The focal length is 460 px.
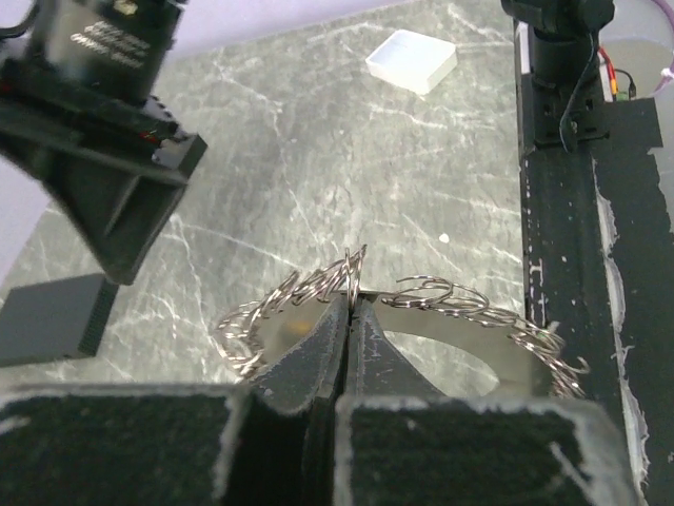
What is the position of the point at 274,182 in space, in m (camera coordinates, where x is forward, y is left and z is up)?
(0.572, 0.076, 0.087)

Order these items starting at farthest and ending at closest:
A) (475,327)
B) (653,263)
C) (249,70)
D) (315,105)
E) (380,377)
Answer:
(249,70) > (315,105) > (653,263) > (475,327) > (380,377)

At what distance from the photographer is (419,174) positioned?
0.490 meters

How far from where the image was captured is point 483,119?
49.6 cm

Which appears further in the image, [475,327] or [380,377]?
[475,327]

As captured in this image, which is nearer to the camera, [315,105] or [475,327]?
[475,327]

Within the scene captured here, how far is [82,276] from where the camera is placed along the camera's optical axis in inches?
22.78

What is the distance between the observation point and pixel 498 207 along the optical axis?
16.98 inches

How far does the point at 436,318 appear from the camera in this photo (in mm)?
156

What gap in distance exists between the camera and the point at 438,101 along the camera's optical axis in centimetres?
53.8

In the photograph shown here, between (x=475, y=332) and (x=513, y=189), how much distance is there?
314mm

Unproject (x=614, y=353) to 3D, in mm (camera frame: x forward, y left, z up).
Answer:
(323, -209, -76)

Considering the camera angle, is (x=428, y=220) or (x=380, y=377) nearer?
(x=380, y=377)

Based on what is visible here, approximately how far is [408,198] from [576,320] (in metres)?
0.208

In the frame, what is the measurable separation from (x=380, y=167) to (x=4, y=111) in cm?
37.2

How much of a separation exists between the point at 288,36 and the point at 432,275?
52.4 centimetres

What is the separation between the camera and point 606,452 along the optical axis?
30 mm

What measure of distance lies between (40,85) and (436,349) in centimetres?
31.8

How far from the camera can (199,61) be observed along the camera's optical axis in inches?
32.01

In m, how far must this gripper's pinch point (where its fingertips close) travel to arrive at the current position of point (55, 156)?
0.170

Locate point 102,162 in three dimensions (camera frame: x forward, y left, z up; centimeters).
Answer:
(22.8, 11.3, 4.4)

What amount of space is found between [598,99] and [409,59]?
233 millimetres

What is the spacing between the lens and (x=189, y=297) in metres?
0.526

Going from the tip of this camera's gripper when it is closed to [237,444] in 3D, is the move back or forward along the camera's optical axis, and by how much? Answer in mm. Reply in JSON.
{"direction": "back", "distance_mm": 114}

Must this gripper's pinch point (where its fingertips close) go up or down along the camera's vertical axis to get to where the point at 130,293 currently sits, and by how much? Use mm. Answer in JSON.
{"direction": "down", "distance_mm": 30}

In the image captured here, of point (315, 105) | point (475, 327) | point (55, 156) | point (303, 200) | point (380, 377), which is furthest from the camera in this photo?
point (315, 105)

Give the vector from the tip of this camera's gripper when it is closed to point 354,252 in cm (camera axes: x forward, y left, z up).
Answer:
(32.1, -1.3, 1.9)
